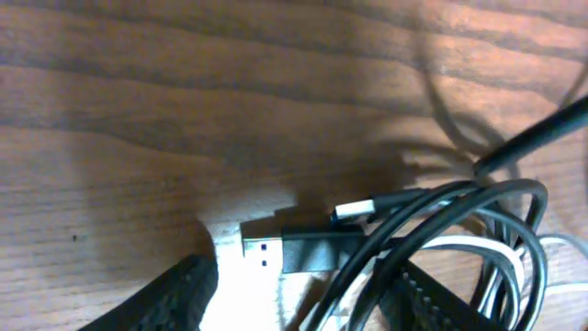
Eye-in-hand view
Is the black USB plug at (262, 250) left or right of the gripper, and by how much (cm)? Looks like 1.0 cm to the left.
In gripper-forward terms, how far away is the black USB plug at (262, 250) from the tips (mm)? Around 5 mm to go.
